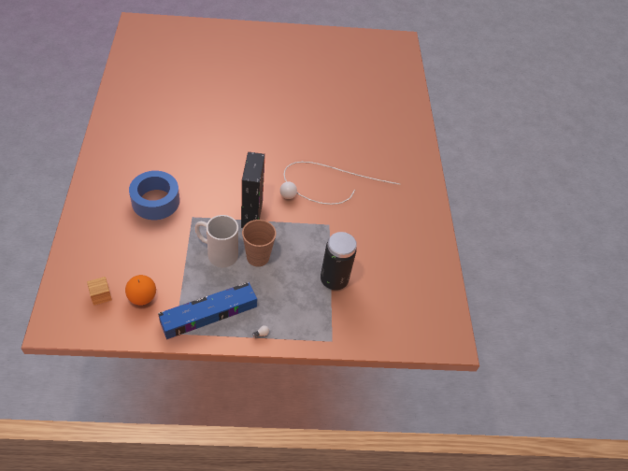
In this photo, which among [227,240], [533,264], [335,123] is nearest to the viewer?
[227,240]

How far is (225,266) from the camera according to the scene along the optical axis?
140.9cm

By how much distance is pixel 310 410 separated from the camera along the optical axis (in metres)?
2.00

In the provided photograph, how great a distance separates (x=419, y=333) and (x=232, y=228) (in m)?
0.47

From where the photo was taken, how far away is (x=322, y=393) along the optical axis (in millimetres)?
2037

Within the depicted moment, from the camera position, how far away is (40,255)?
224.9 centimetres

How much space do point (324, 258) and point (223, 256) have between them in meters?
0.22

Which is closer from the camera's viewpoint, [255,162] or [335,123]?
[255,162]

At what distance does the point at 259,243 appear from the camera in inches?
56.53

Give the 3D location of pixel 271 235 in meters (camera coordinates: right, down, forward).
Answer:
(-0.095, 0.001, 1.395)

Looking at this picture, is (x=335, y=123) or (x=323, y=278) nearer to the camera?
(x=323, y=278)

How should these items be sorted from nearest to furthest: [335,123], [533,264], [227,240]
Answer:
[227,240]
[335,123]
[533,264]

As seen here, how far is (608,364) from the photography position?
220.9cm

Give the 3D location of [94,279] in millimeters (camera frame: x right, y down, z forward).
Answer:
(-464, 94, 1313)

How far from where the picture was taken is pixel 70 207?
4.827ft

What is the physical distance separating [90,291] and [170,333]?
0.19 meters

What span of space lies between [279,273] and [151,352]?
331mm

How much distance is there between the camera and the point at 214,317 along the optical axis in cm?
130.7

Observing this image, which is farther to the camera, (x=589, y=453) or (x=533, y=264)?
(x=533, y=264)

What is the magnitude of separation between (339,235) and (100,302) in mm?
527

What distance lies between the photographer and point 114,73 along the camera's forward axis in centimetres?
177.8

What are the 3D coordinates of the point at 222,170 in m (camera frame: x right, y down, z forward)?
(-0.232, -0.165, 1.590)

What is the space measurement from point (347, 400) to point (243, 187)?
95.7cm
